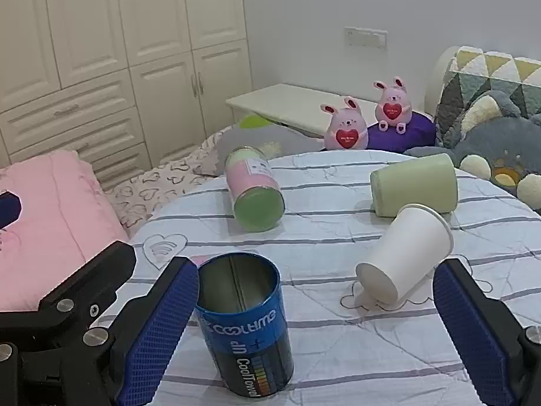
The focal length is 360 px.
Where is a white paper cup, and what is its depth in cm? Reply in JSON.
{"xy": [416, 242], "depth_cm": 33.4}
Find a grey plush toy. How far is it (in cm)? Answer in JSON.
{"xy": [531, 157], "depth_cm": 82.3}
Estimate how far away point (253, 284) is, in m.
0.260
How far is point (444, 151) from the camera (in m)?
1.022
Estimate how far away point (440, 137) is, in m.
1.137
